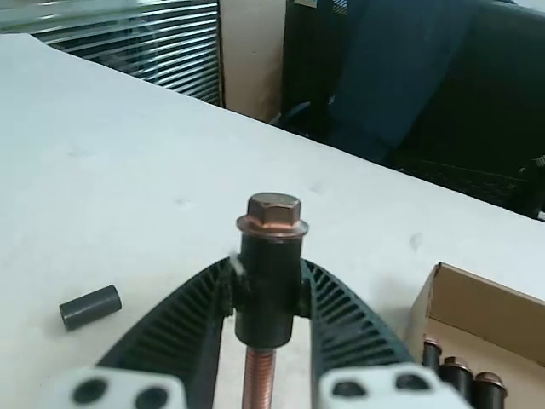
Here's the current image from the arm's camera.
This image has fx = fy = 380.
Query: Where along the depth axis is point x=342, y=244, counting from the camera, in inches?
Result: Around 13.7 in.
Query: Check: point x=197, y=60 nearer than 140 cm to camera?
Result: yes
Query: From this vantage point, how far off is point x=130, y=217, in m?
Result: 0.341 m from the camera.
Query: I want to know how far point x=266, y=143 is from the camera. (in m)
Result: That's 0.489 m.
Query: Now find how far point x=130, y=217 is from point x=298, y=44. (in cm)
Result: Best guess: 130.7 cm.
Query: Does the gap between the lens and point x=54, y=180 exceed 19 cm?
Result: yes
